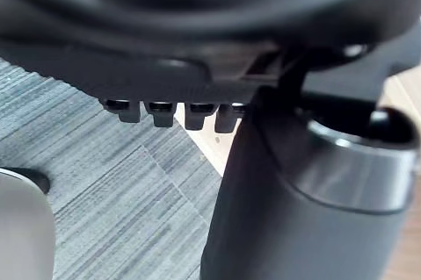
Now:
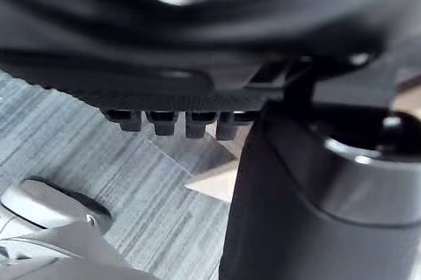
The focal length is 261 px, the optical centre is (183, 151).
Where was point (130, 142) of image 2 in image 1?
[127, 146]
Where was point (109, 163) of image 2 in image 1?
[101, 163]
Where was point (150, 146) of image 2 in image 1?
[145, 154]
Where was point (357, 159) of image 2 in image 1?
moved
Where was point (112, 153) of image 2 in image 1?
[106, 153]
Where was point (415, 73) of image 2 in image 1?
moved
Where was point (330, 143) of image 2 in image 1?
moved
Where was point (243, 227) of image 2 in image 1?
on the gripper
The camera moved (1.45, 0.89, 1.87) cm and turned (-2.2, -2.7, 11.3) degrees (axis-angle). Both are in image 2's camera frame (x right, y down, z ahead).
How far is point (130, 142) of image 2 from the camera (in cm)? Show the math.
Match in image 1: (127, 146)
Lens distortion: small
Corrected for the turn = (127, 146) rotated by (2.2, 2.7, -11.3) degrees = (139, 146)
Disparity in x = 139 − 130 = 9 px, too small to triangulate
Depth by eye ≈ 60.6 cm
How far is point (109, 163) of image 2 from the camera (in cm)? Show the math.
Match in image 1: (101, 163)
Lens distortion: small
Corrected for the turn = (101, 163) rotated by (2.2, 2.7, -11.3) degrees = (117, 167)
Disparity in x = 117 − 109 = 8 px, too small to triangulate
Depth by eye ≈ 58.4 cm
